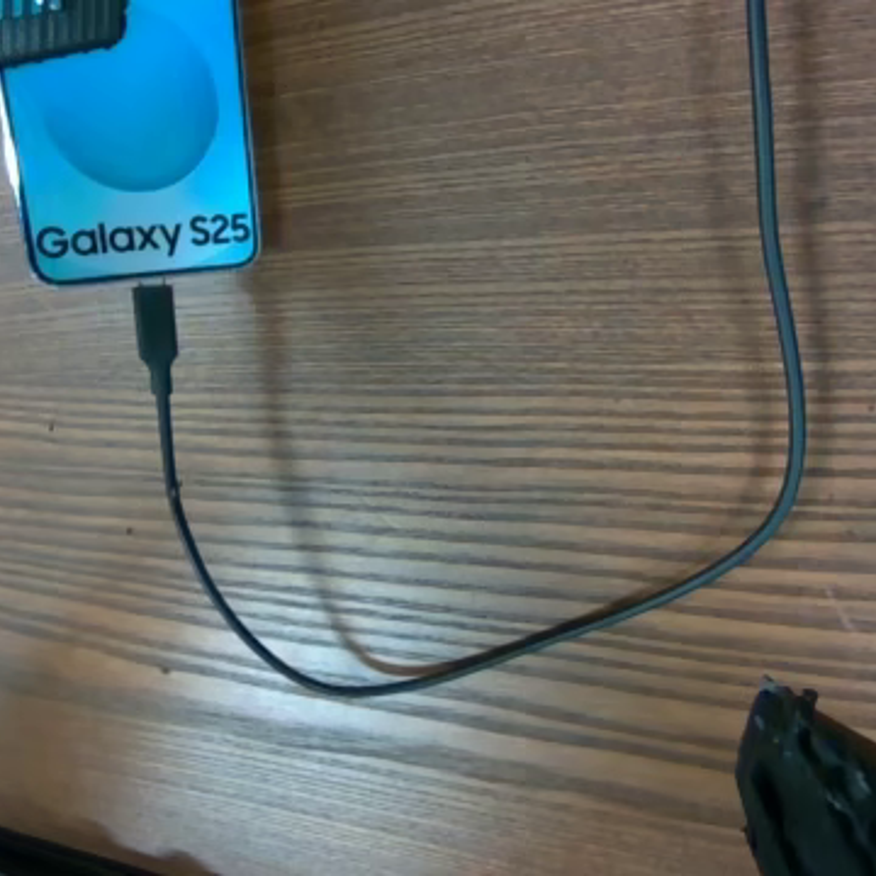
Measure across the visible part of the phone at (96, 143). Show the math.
Real size ≈ 7.1 cm
Edges: (7, 152), (249, 128)
Size in the image = √((249 − 7)² + (152 − 128)²) = 243 px
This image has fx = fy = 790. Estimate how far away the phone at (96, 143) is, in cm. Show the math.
Distance from the camera = focal length × real size ÷ size in the image = 790 × 7.1 ÷ 243 = 23.1 cm
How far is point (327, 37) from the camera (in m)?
0.237
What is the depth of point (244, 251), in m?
0.250
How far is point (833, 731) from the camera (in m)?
0.079
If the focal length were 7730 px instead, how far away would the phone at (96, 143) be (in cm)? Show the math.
Distance from the camera = focal length × real size ÷ size in the image = 7730 × 7.1 ÷ 243 = 225.9 cm
